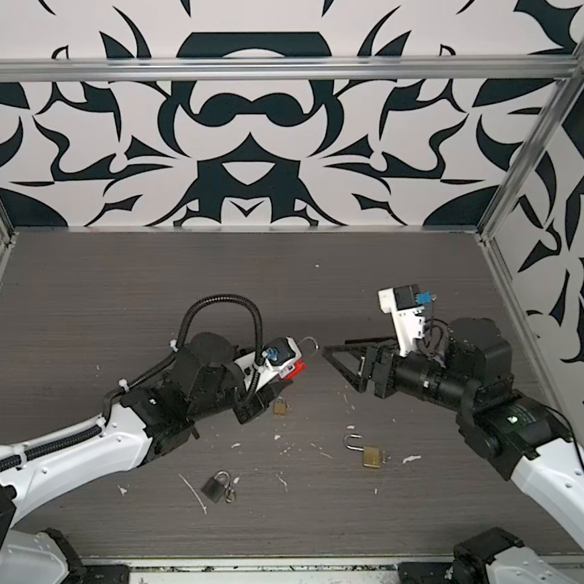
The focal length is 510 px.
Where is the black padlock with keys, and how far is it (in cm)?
(219, 488), 85.0 cm
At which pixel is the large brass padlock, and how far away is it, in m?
(371, 455), 0.882 m
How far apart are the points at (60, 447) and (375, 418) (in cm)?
62.9
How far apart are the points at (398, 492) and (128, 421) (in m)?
0.522
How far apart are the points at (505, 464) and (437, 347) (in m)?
0.150
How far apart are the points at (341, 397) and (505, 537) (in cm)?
34.7
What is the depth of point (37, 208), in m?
1.232
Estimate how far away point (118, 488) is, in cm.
85.6
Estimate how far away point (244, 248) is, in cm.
125.8
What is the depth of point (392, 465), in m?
0.882
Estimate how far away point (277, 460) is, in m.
0.894
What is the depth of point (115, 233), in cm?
125.4
